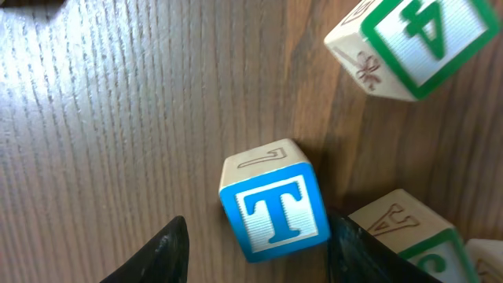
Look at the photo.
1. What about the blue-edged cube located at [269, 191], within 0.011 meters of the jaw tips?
No
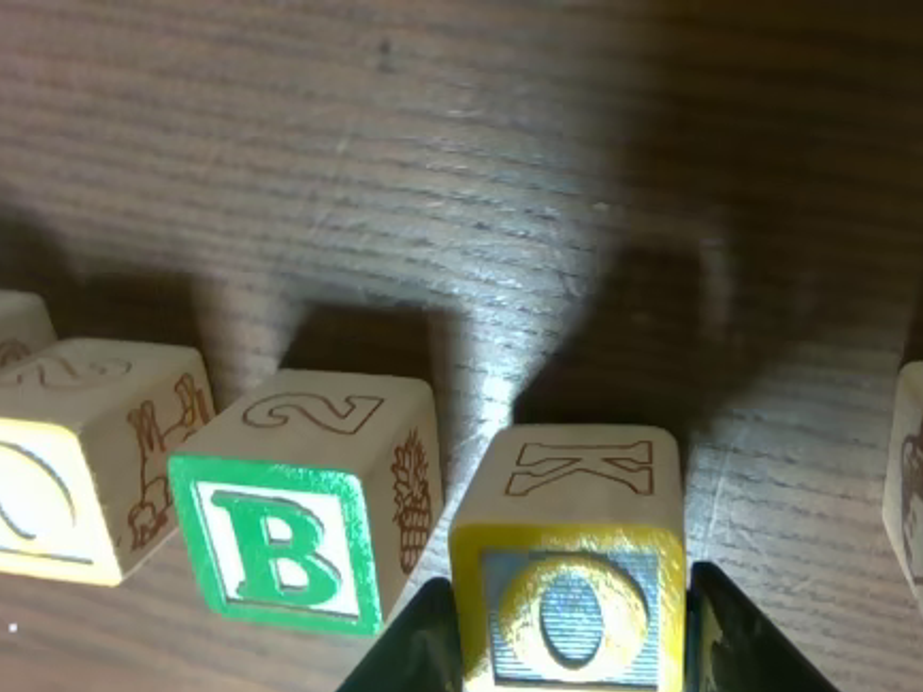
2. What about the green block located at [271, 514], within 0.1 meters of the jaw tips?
Yes
